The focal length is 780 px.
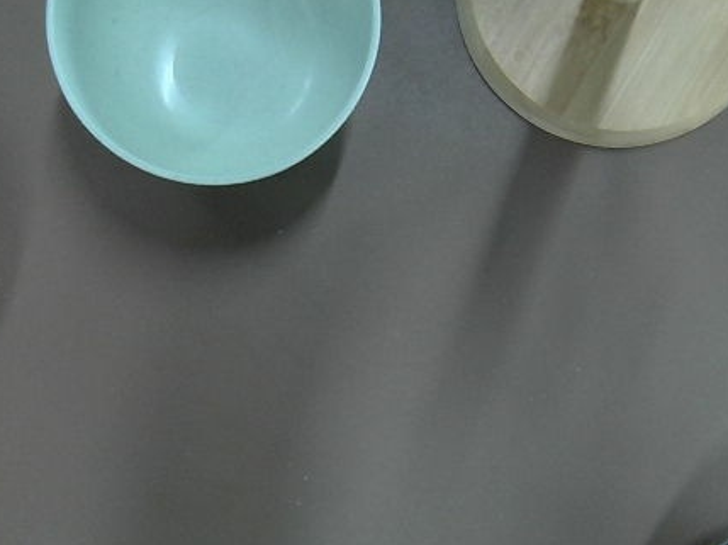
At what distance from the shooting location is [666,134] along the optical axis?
1.222 ft

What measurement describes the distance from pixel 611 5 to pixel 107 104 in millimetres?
231

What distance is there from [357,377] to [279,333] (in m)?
0.042

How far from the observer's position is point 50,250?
0.366 meters

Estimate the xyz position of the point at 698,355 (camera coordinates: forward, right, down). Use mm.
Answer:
(370, 155, 39)

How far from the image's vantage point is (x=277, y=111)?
0.364m

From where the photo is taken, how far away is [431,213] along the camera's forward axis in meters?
0.373

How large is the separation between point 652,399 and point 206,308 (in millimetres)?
212

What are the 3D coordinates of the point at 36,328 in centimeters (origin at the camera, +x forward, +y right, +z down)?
(36.3, -15.4, 2.6)

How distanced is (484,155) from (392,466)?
152 mm

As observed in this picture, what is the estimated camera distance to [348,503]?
0.359 metres

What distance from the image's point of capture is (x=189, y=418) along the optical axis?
0.361 metres

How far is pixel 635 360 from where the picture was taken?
369 mm

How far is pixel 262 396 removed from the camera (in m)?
0.363

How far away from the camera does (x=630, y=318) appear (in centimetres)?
37.1

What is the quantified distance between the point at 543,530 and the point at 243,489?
0.140m

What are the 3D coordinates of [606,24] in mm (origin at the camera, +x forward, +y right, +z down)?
(372, 111, -113)

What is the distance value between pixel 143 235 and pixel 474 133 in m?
0.163
